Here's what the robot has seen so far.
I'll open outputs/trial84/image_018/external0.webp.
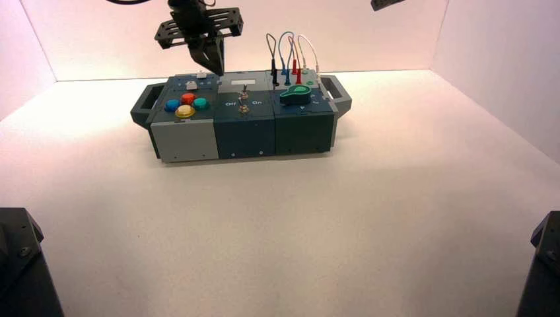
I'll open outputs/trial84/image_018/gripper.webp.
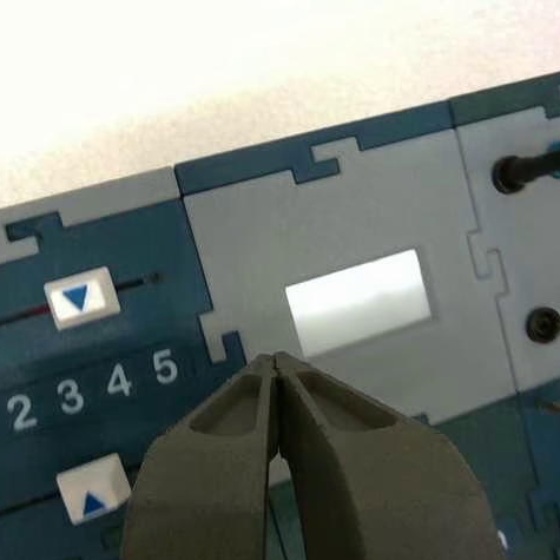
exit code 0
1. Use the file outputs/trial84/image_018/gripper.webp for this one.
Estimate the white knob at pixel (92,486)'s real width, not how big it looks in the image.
Around 2 cm across.
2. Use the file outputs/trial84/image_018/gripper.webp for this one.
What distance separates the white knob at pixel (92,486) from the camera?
It's about 15 cm away.
